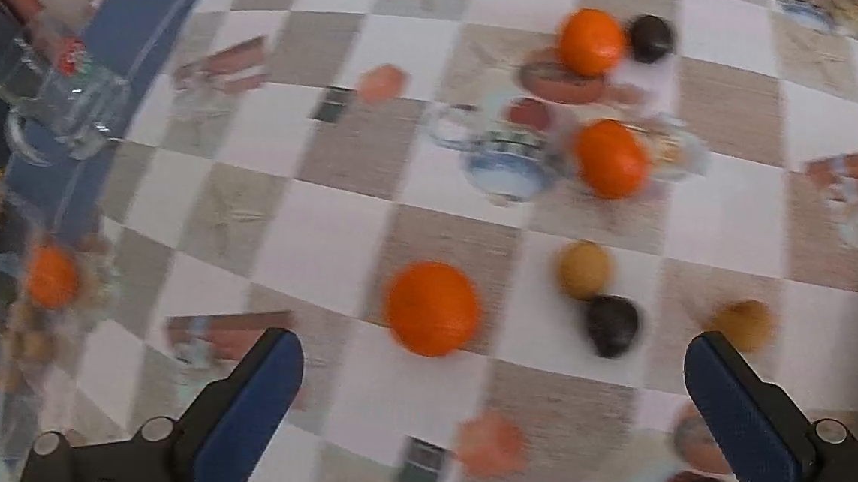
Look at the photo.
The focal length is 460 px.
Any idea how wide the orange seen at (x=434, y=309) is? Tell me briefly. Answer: Around 38 mm across.
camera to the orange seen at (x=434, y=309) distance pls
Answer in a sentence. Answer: I'd say 174 mm.
